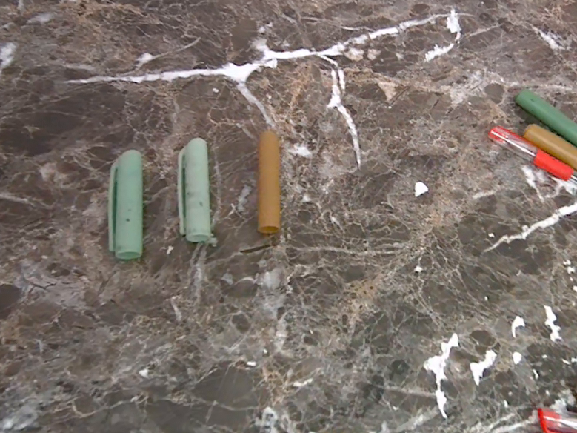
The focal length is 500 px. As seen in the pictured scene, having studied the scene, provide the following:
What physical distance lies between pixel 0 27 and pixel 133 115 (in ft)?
0.321

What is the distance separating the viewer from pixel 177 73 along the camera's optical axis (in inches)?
13.46

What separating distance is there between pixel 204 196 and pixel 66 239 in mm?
74

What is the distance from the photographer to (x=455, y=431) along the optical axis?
27.6 centimetres

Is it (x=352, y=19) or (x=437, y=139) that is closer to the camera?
(x=437, y=139)

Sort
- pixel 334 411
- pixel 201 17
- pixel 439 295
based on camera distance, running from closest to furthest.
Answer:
1. pixel 334 411
2. pixel 439 295
3. pixel 201 17

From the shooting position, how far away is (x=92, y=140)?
1.060 feet

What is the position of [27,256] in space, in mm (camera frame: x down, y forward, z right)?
(18, 300, -133)

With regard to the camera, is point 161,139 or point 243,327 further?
point 161,139

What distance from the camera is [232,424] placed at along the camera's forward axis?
0.275 meters

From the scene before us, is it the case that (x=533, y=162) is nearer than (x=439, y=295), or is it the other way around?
(x=439, y=295)

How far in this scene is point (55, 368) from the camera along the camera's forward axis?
0.924ft

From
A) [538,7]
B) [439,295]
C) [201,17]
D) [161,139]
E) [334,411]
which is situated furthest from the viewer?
[538,7]

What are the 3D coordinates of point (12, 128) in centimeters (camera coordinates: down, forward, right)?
(-4.9, 32.3, -15.3)

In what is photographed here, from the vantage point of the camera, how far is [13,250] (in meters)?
0.300

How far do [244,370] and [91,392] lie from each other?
0.073 metres

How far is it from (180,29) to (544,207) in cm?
27.7

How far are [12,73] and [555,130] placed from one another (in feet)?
1.185

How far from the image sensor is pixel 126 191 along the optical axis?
11.89 inches

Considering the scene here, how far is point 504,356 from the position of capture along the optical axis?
0.950 ft

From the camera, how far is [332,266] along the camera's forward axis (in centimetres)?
30.4

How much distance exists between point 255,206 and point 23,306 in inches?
4.92

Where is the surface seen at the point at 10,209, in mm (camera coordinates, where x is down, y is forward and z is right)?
(-5, 308, -145)
